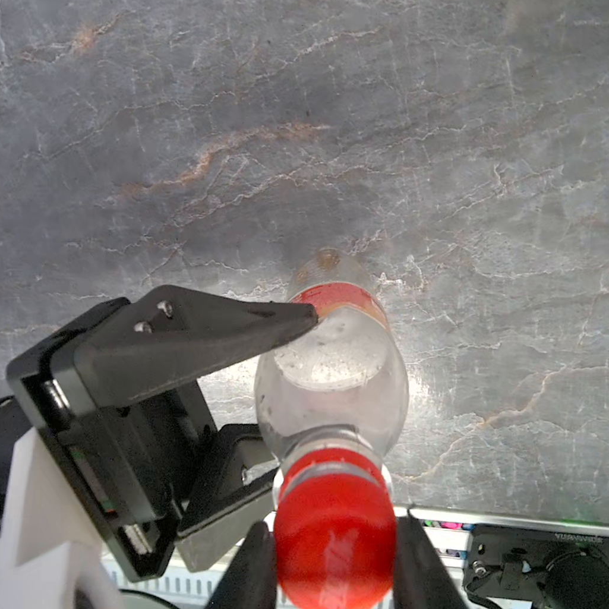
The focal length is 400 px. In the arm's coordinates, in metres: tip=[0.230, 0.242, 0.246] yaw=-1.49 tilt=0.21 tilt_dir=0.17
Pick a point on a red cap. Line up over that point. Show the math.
Red cap: pixel (334, 558)
Spot straight below the gripper: (332, 546)
Error right in the image ≈ 0.000 m
Error up in the image ≈ 0.005 m, ignoring height (the point only appears below the landing spot because of the viewpoint)
Image right, in the arm's axes = (cos(yaw), sin(yaw)) = (cos(-1.49), sin(-1.49)) = (0.081, -0.997)
Image up, in the arm's axes = (-sin(yaw), cos(yaw)) = (0.997, 0.081)
Move = error right × image right + error up × image up = 0.000 × (0.081, -0.997) + 0.005 × (0.997, 0.081) = (0.005, 0.000) m
New position = tip + move = (0.230, 0.242) + (0.005, 0.000) = (0.235, 0.242) m
Length of the move = √(0.005² + 0.000²) = 0.005 m
Lined up to begin with (within 0.02 m)? 0.005 < 0.02, so yes
